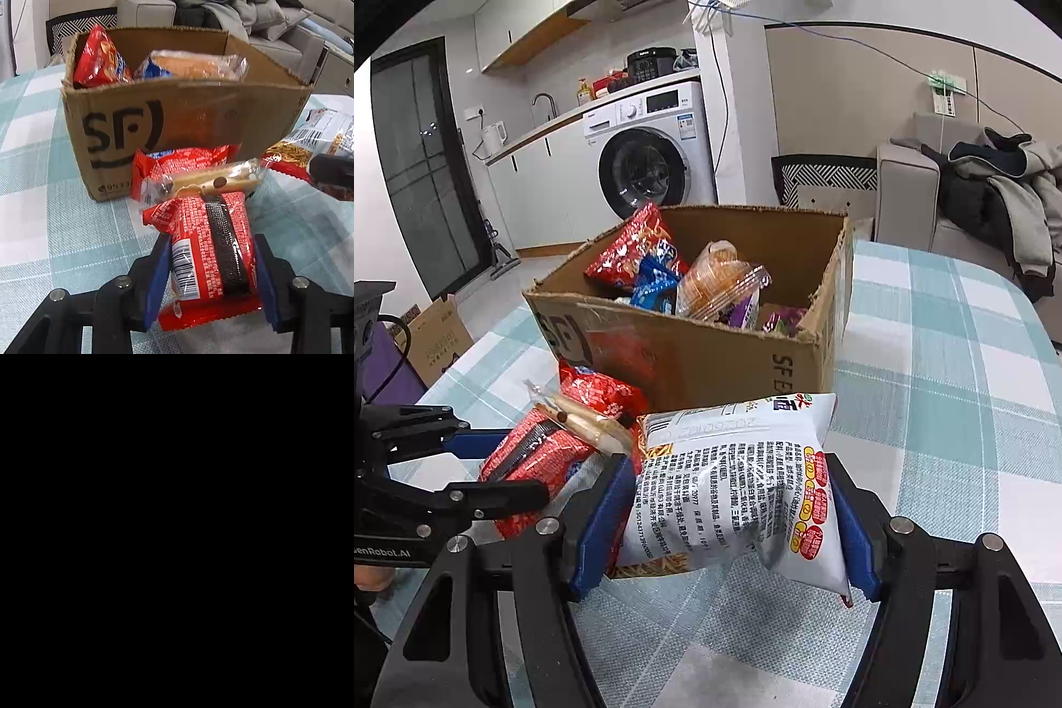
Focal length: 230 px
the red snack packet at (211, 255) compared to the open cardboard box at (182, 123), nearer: The red snack packet
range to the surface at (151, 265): 0.092 m
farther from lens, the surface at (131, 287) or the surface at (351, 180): The surface at (351, 180)
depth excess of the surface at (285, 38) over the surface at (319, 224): 1.540 m
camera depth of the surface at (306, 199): 0.255 m
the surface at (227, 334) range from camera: 0.148 m
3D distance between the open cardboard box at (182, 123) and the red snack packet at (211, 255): 0.116 m
